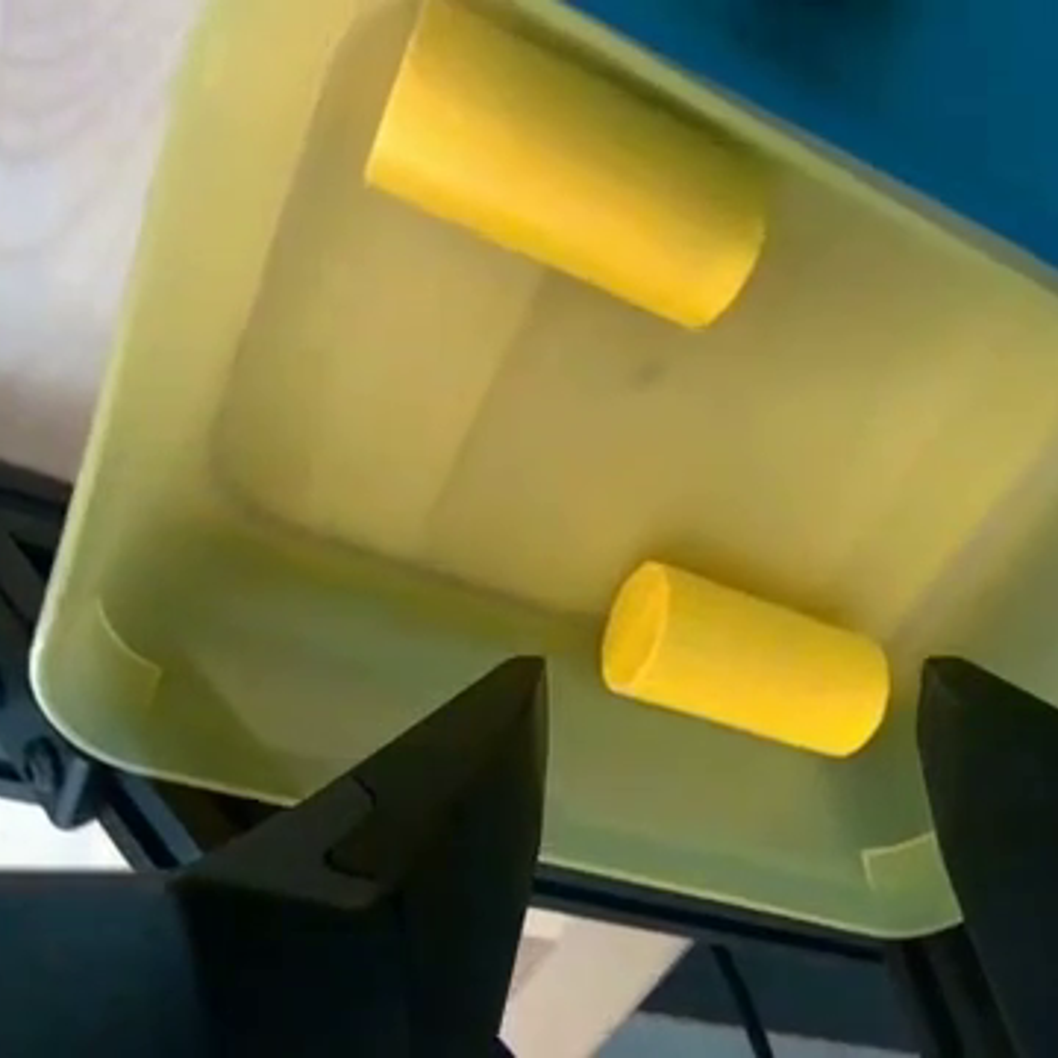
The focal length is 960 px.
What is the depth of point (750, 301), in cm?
19.0
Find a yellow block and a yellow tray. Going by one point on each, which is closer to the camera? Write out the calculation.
Yellow block: at (524, 145), depth ≈ 14.1 cm
Yellow tray: at (418, 436), depth ≈ 19.7 cm
Compare the depths: 14.1 < 19.7
Answer: yellow block
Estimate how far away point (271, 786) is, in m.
0.158
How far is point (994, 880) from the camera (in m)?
0.085
